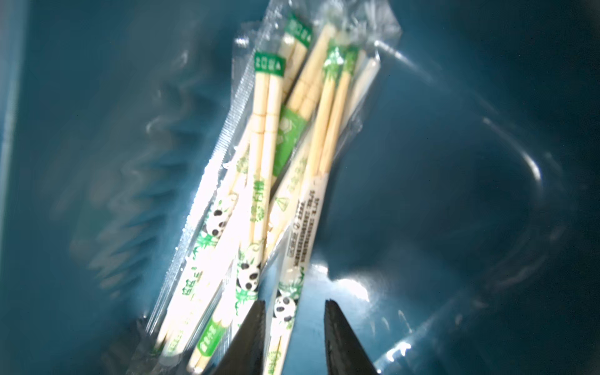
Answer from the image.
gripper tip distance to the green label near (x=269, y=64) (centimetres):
9.4
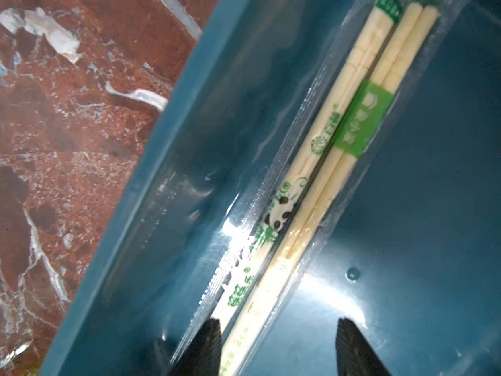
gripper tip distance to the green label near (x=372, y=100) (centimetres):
8.6
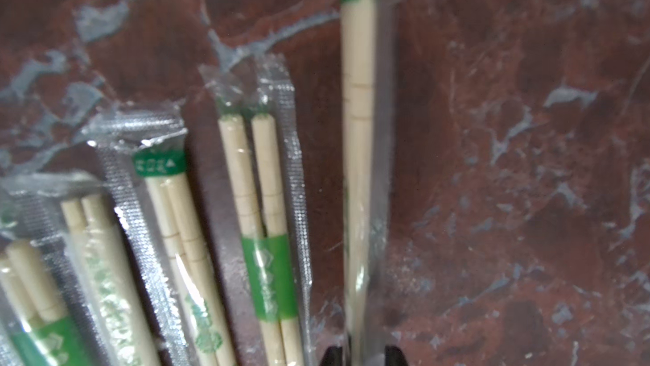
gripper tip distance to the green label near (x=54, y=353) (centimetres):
9.3
